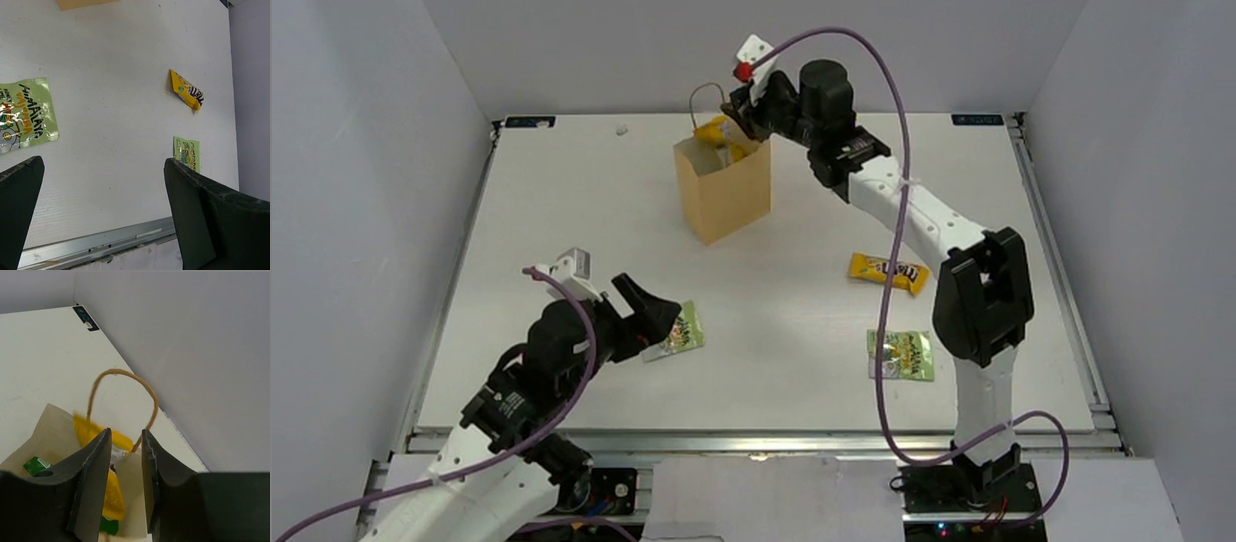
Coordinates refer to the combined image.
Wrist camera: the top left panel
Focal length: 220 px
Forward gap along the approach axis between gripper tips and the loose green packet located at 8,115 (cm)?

11.4 centimetres

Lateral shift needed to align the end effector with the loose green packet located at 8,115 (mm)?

124 millimetres left

